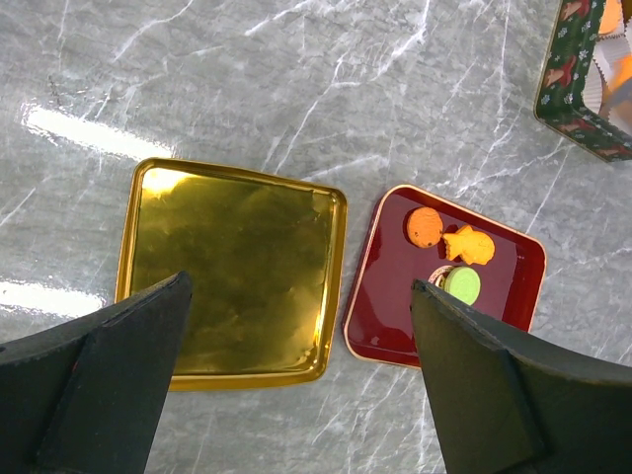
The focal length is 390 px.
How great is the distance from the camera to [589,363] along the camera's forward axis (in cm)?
7.1

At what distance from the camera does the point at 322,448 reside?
367 mm

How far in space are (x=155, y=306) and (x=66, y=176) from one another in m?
0.207

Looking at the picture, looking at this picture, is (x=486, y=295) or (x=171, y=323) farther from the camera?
(x=486, y=295)

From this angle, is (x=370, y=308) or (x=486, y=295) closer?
(x=370, y=308)

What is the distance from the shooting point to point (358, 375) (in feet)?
1.239

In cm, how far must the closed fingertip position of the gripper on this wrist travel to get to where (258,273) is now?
18.5

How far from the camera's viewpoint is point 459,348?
98 mm

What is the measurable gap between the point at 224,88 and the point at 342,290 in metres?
0.202

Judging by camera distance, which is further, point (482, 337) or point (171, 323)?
point (171, 323)

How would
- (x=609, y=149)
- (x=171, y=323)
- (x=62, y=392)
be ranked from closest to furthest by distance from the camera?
1. (x=62, y=392)
2. (x=171, y=323)
3. (x=609, y=149)

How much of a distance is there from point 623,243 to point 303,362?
49.5 cm

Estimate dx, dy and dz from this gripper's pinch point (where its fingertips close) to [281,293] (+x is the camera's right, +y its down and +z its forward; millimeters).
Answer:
(-23, 30, 189)

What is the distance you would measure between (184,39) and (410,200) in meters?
0.243

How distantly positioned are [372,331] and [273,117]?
219 mm

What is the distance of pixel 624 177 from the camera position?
52.7cm

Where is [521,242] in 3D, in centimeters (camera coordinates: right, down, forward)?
(23.6, 0.3, 43.6)

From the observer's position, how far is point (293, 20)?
0.326 m

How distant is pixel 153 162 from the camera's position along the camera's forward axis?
285 mm

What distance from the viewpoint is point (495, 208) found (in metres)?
0.434

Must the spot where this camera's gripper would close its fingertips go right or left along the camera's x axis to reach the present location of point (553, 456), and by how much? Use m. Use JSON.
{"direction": "right", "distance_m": 0.045}

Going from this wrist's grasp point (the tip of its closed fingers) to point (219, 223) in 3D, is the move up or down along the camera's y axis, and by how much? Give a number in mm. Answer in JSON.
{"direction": "up", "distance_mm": 30}

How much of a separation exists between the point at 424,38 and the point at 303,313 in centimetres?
29.3

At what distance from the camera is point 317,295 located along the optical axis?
352mm

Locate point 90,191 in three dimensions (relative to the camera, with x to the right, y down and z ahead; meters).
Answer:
(-0.161, -0.035, 0.276)

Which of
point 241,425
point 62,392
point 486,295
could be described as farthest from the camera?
point 486,295

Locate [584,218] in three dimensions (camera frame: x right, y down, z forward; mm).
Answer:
(351, -27, 498)
